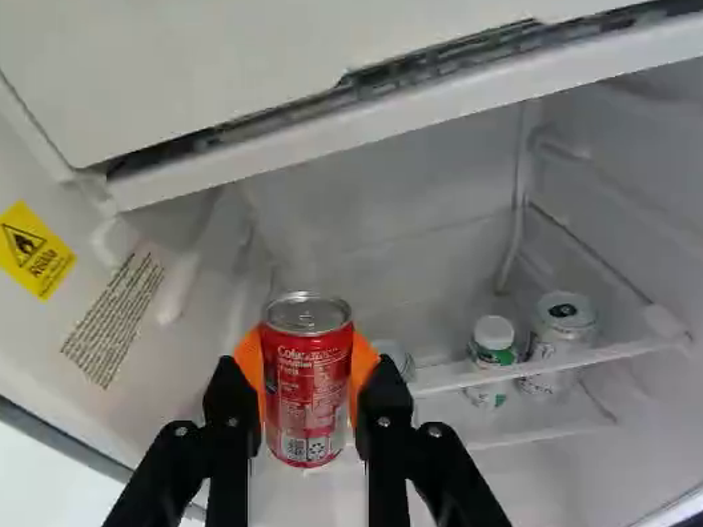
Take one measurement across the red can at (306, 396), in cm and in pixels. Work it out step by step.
Real size ≈ 11.0 cm
Endpoints: (306, 292), (306, 467)
Size in the image = 467 - 292 = 175 px
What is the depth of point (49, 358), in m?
0.131
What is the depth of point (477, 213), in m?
0.473
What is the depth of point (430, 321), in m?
0.551
